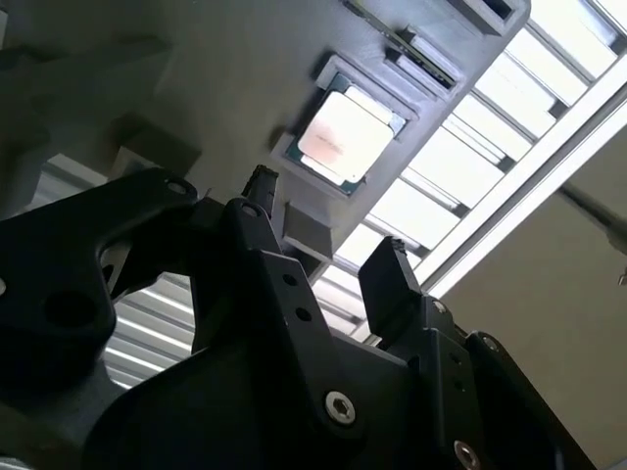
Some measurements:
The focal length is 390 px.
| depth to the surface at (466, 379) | 8.7 cm |
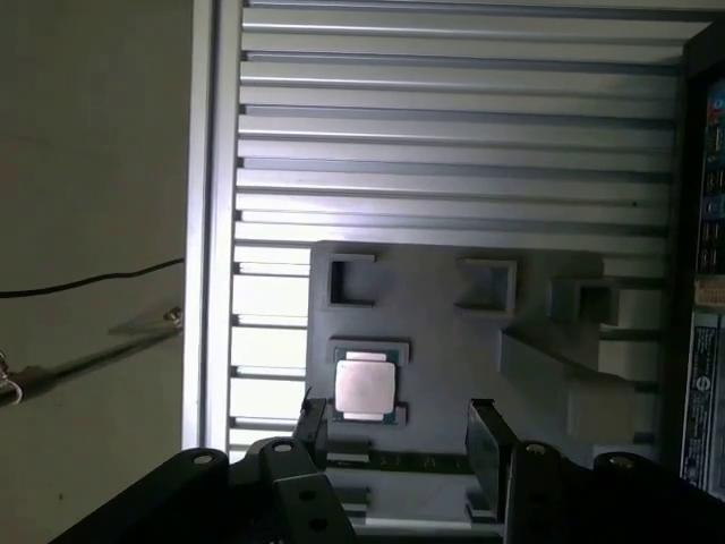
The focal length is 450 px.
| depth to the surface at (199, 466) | 9.3 cm |
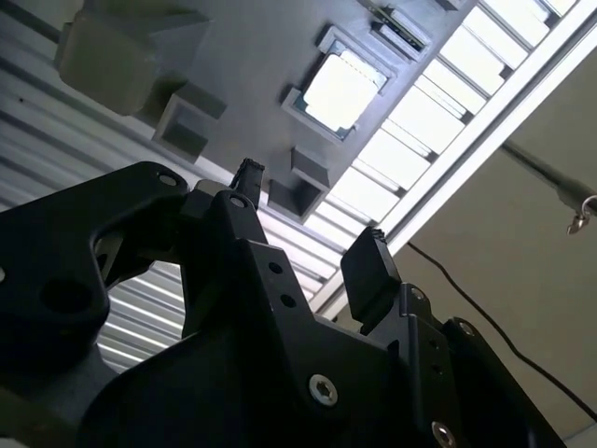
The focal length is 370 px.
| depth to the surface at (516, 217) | 130.8 cm |
